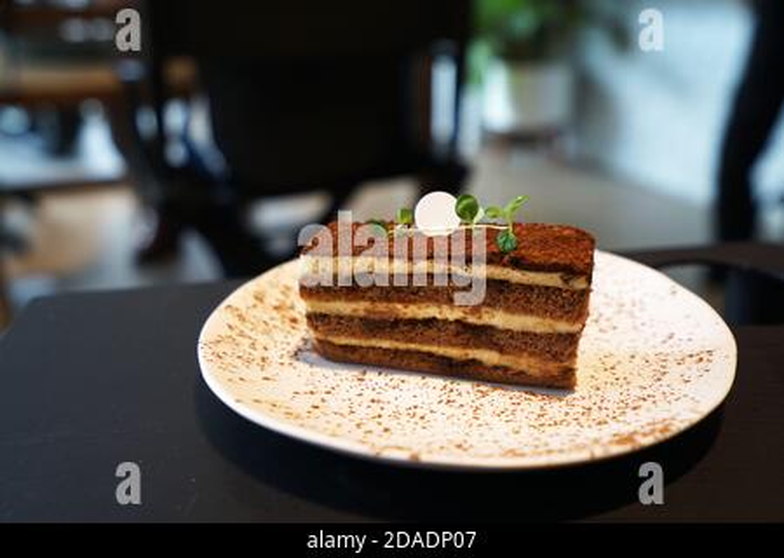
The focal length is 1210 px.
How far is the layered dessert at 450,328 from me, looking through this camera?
49.4 centimetres

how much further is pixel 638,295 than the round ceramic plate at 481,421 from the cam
8.7 centimetres

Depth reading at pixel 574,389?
46.4 centimetres

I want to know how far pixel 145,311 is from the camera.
53.5 centimetres

